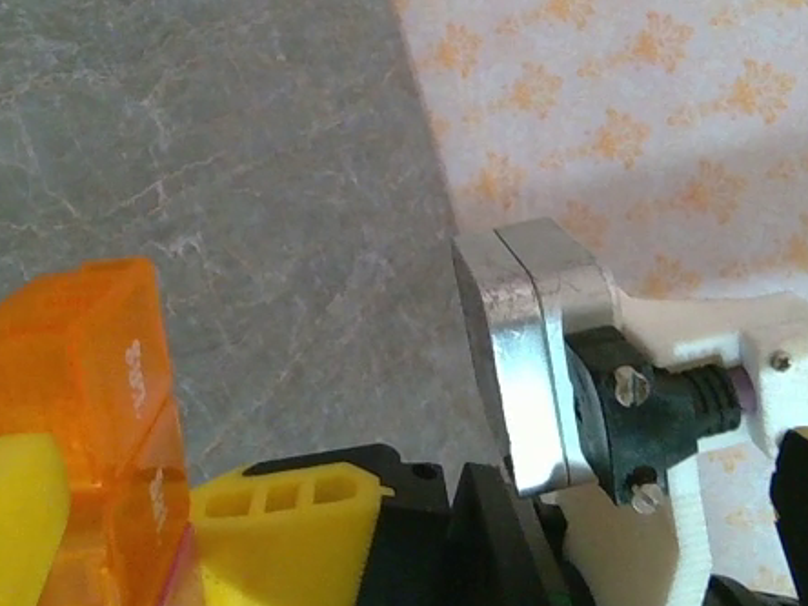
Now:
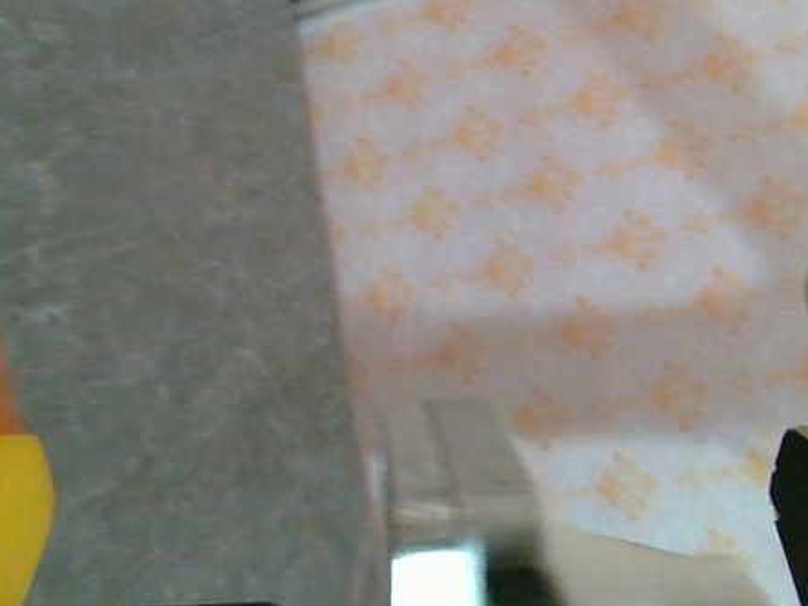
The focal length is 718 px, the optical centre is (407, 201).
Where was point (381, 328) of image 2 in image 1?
[495, 214]
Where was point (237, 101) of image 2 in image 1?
[322, 3]
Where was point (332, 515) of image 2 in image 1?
[472, 399]
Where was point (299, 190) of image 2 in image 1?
[396, 86]
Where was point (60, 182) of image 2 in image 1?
[171, 115]
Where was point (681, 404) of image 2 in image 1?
out of view
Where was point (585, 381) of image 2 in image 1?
[714, 245]
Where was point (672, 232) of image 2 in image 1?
[800, 77]
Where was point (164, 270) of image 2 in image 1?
[282, 186]
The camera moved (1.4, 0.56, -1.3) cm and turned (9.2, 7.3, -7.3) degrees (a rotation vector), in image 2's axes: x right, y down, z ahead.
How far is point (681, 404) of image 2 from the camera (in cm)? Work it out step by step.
Same point in image 1: out of view, so can't triangulate
Depth ≈ 63.0 cm
